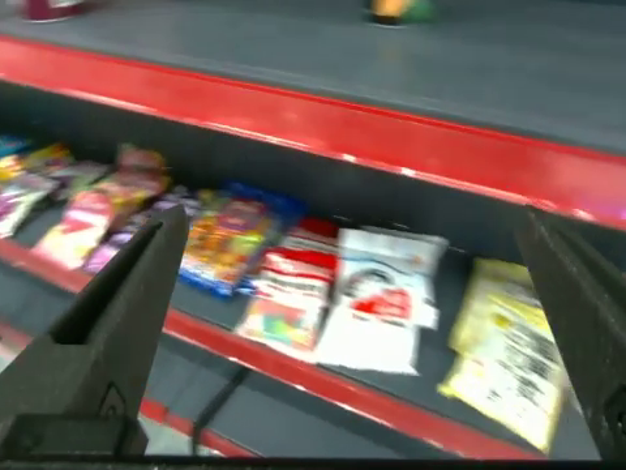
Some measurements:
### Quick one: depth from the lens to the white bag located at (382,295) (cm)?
63.4 cm

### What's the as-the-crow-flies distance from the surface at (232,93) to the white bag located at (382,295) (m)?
0.399 m

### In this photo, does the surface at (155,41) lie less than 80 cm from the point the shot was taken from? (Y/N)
Y

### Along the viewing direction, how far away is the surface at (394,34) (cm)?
40.1 cm

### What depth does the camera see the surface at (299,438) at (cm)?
92.8 cm

